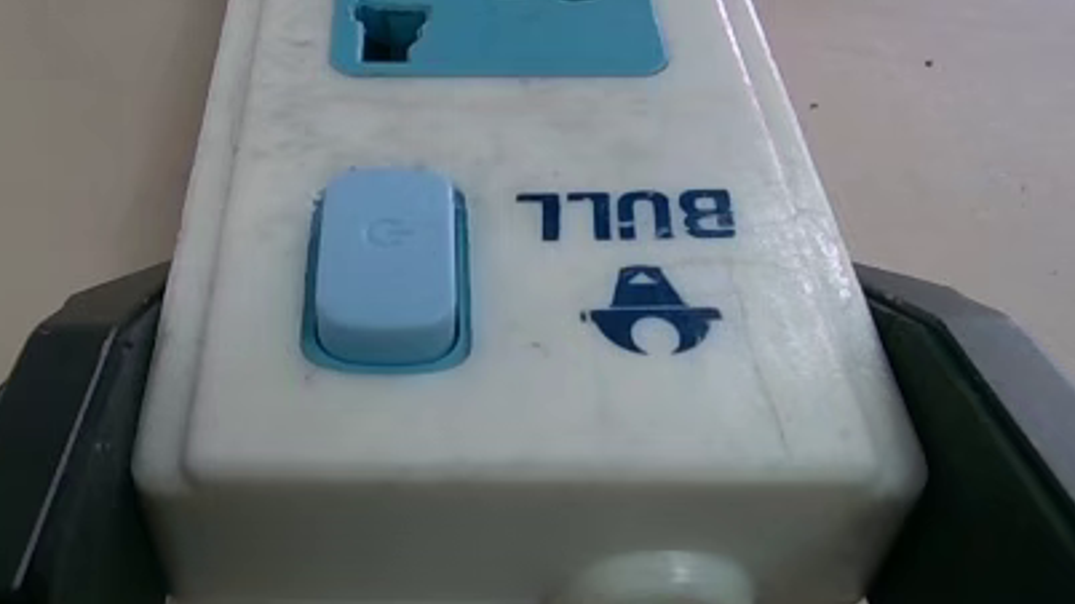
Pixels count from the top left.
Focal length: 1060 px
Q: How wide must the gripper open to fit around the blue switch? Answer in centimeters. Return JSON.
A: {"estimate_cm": 1.2}
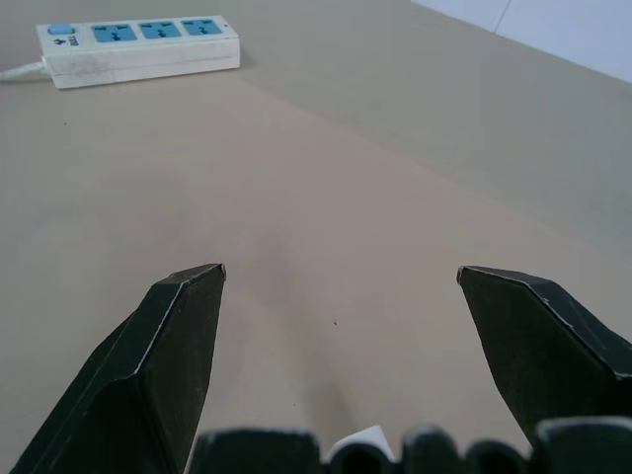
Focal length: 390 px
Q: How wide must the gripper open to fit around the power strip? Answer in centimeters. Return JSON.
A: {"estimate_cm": 5.5}
